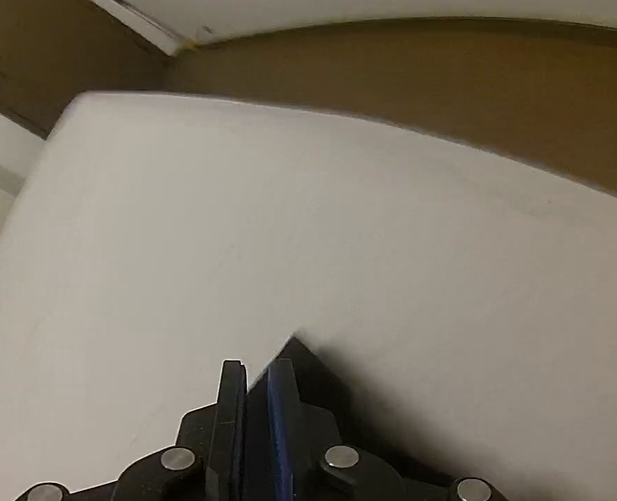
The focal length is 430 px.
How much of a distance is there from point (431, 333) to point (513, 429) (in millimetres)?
36

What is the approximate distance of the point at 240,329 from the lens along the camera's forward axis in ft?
0.54

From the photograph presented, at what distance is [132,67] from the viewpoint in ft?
8.03

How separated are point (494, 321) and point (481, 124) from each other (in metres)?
0.97

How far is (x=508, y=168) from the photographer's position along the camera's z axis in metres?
0.12

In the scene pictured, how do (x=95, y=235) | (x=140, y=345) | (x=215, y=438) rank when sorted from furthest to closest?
1. (x=95, y=235)
2. (x=140, y=345)
3. (x=215, y=438)

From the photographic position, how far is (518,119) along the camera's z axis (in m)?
0.88

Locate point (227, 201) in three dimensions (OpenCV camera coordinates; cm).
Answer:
(-4.1, -2.5, 21.4)

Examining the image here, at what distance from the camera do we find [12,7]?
5.986 ft

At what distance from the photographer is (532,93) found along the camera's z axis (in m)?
0.87

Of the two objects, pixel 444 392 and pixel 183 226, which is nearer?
pixel 444 392

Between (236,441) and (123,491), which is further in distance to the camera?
(236,441)

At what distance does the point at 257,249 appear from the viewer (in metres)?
0.18

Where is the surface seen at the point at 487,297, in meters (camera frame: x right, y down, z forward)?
(0.049, 0.012, 0.111)

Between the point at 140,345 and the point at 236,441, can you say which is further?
the point at 140,345

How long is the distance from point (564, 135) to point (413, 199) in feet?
2.81

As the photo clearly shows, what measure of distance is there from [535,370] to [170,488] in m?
0.09

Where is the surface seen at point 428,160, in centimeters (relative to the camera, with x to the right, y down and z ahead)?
(4.2, -3.1, 14.3)

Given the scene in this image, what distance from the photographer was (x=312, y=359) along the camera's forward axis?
134 mm

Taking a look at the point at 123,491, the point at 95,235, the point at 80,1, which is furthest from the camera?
the point at 80,1

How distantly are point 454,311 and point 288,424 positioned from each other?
56mm

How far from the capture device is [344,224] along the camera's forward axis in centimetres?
15.4

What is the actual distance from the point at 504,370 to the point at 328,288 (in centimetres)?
6.6
